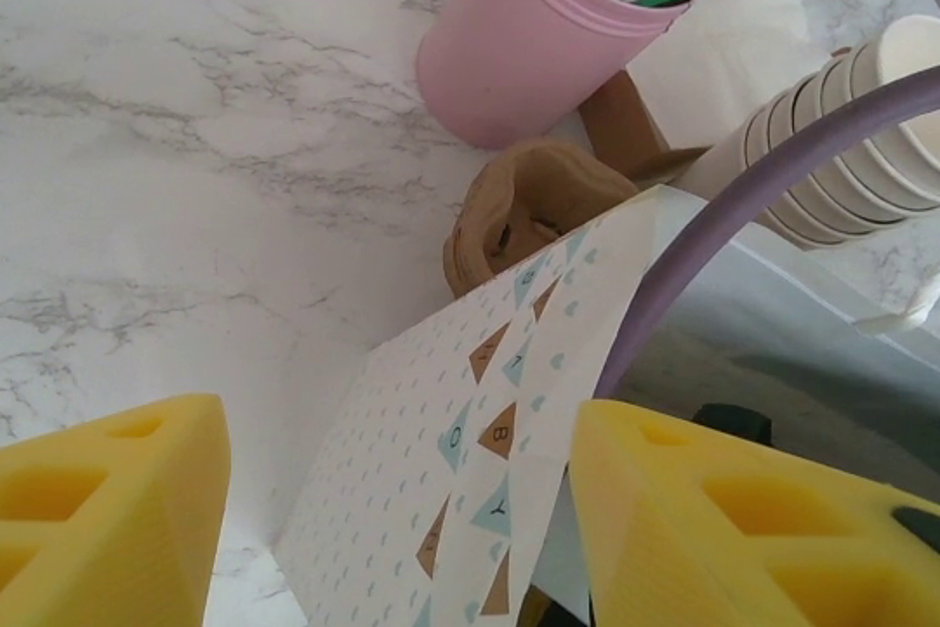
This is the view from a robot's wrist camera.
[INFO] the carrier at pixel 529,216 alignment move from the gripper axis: 7.2 cm to the right, 11.8 cm down.
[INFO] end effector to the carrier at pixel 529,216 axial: 28.1 cm.
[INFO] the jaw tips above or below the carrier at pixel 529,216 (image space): Below.
